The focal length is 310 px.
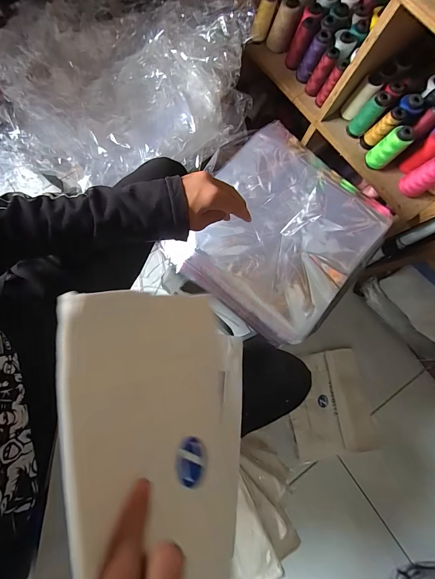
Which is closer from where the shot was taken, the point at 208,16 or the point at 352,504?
the point at 208,16

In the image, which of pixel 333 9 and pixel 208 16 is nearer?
pixel 208 16

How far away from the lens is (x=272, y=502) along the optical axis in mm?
663

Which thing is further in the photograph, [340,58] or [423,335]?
[423,335]

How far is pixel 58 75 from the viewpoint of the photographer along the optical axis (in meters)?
0.632

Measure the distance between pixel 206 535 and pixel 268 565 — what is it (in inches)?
14.79

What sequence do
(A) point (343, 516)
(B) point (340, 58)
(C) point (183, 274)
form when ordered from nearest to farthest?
1. (C) point (183, 274)
2. (B) point (340, 58)
3. (A) point (343, 516)

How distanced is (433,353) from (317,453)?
0.455 metres

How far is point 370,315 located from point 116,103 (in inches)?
39.17

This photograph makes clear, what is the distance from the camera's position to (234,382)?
47.0cm

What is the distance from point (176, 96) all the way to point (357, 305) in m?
0.854

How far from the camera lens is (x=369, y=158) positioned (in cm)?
73.8

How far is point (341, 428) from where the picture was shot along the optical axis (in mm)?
1008

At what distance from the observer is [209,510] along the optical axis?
375 mm

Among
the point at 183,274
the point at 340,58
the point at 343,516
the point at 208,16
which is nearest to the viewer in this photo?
the point at 183,274

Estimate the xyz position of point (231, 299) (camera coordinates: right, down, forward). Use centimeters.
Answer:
(1.7, 0.8, 53.4)

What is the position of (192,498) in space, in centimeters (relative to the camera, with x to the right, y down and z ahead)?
(-3.3, 23.1, 38.2)

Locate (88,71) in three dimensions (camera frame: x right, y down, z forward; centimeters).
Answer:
(-32.8, -55.5, 68.2)

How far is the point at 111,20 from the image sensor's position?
0.697 metres

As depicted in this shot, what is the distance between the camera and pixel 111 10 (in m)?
0.688

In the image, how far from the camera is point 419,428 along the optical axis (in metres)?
1.113

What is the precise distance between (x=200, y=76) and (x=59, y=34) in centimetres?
35.9

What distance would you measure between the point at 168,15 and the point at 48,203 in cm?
55.7
